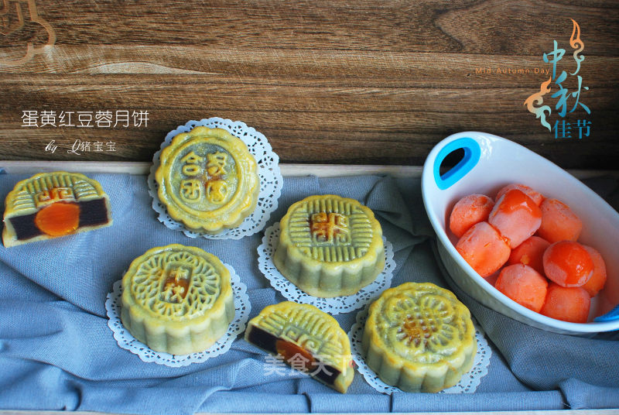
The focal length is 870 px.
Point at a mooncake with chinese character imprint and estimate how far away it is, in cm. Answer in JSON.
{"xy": [177, 299], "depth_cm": 50.2}
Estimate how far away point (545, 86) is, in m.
0.572
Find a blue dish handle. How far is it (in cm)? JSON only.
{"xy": [460, 166], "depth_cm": 56.5}
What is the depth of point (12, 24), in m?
0.532
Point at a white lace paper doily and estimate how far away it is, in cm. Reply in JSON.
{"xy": [179, 358], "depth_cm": 50.2}
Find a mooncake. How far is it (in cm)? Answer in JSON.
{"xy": [419, 337], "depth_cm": 48.9}
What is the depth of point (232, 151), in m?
0.557
